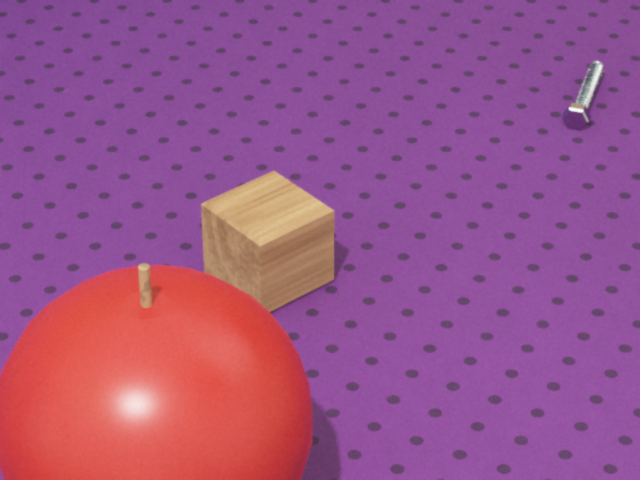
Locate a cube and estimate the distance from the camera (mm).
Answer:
[269,240], 475 mm

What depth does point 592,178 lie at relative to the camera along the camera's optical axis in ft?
1.793

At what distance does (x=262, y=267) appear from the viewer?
0.478m

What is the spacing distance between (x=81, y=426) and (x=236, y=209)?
128 mm

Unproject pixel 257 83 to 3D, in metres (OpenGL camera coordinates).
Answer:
(-0.021, 0.053, -0.593)

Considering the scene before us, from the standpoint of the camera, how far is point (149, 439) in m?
0.367

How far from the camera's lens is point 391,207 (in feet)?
1.749

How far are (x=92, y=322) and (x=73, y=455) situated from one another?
0.097 feet

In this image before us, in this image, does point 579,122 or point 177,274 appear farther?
point 579,122

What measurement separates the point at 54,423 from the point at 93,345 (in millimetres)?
18

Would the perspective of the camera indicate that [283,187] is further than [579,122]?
No

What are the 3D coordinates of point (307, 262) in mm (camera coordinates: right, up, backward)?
(-3, -6, -490)

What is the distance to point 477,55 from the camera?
609mm

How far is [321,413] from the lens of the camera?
456 millimetres

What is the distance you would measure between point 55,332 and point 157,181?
6.53 inches

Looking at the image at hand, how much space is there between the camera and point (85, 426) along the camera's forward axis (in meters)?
0.369

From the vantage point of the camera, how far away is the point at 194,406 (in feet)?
1.214

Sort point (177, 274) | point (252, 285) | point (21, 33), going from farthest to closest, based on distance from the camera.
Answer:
point (21, 33), point (252, 285), point (177, 274)
